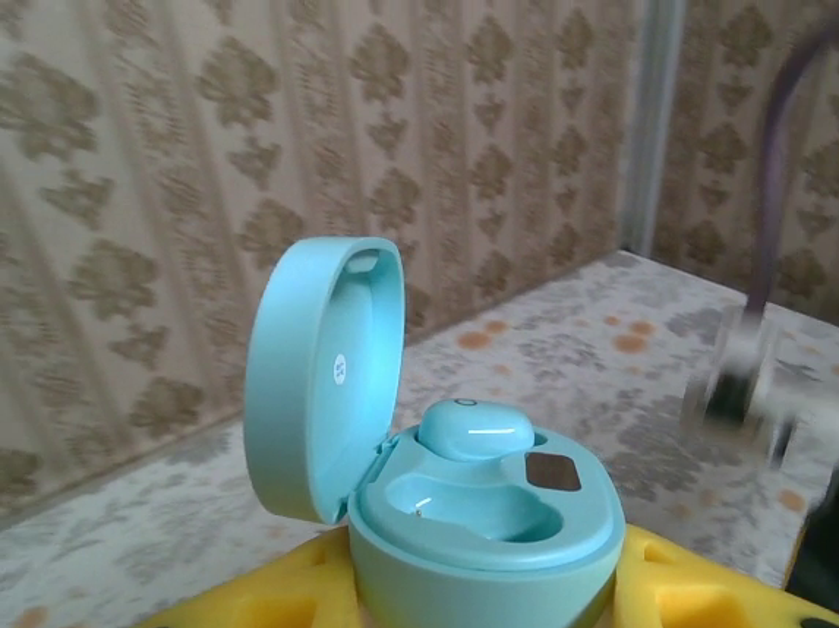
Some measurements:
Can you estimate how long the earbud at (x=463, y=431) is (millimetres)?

approximately 20 millimetres

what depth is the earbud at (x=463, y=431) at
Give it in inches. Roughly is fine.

approximately 4 inches

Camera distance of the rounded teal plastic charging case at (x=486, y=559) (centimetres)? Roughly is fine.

approximately 7 centimetres

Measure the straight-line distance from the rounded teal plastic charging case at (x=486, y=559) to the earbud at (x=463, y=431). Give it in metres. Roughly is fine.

approximately 0.03 metres

